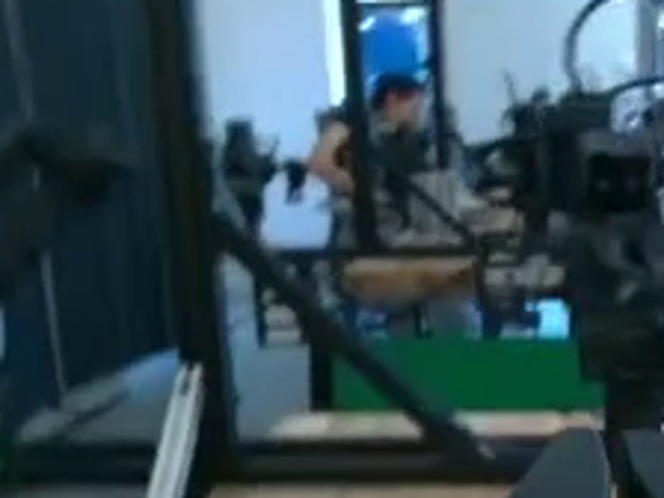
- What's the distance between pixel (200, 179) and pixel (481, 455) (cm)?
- 31.6 centimeters
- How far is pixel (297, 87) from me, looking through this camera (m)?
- 3.663 meters
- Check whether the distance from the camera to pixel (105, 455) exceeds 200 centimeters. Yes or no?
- No
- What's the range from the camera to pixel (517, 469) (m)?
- 0.783 meters
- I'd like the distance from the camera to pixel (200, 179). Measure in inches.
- 31.5 inches
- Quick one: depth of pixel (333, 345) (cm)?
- 82.2 centimeters
